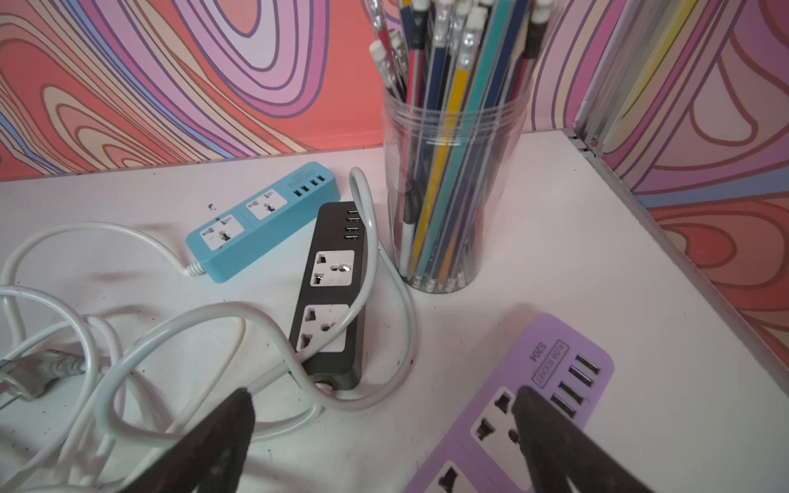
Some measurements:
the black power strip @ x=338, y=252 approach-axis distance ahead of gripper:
15.1 cm
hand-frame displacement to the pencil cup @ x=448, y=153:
3.4 cm to the right, 6.3 cm up, 9.1 cm forward
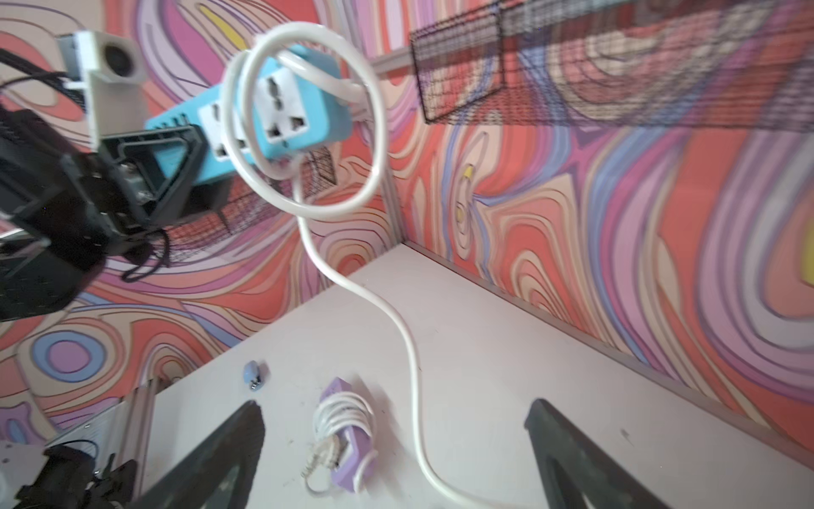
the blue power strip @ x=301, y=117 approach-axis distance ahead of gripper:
13.0 cm
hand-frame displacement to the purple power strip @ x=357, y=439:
4.9 cm to the left, 28.6 cm down, 17.3 cm forward
